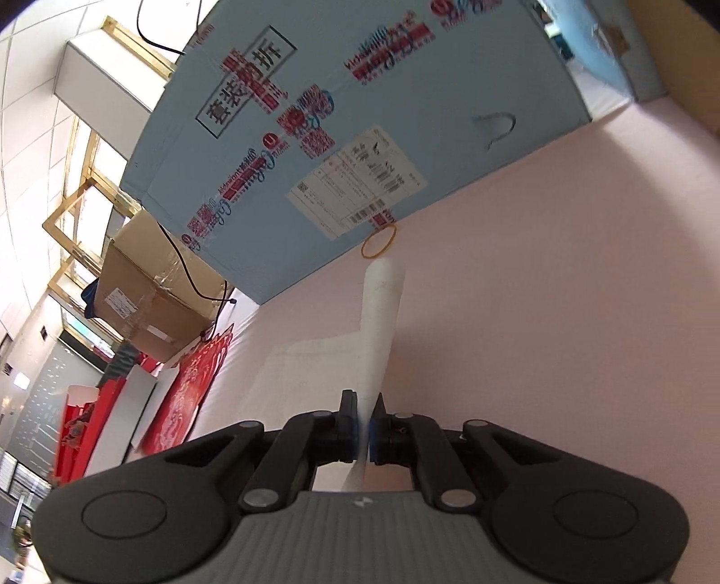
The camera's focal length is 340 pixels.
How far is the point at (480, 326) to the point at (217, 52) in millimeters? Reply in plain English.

Estimated: 317 mm.

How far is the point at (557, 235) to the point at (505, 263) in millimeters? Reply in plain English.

Estimated: 38 mm.

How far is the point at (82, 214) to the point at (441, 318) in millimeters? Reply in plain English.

Estimated: 4266 mm.

